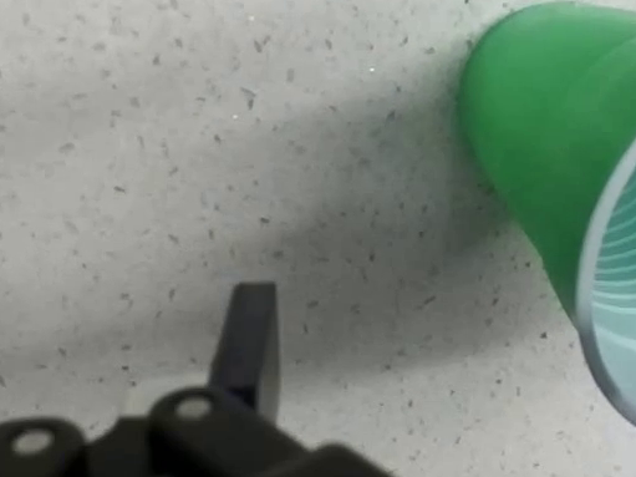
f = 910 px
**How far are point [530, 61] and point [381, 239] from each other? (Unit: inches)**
about 3.3 in

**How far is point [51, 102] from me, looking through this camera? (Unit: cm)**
about 25.2 cm

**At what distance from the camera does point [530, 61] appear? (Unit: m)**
about 0.226 m

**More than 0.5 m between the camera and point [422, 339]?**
nope

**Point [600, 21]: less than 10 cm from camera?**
nope

